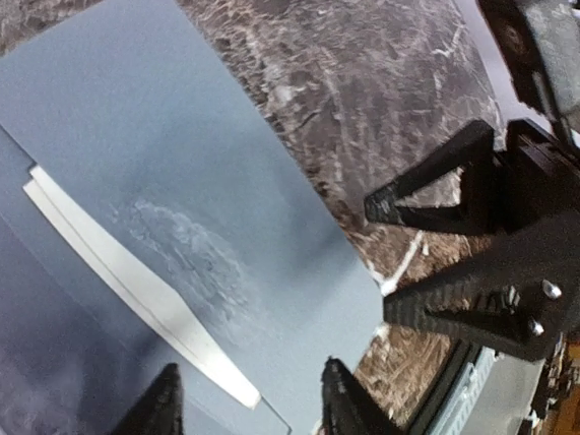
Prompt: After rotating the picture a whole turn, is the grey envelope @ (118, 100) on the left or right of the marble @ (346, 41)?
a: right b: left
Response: b: left

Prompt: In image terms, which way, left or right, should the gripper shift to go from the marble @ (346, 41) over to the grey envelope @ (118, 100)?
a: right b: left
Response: b: left

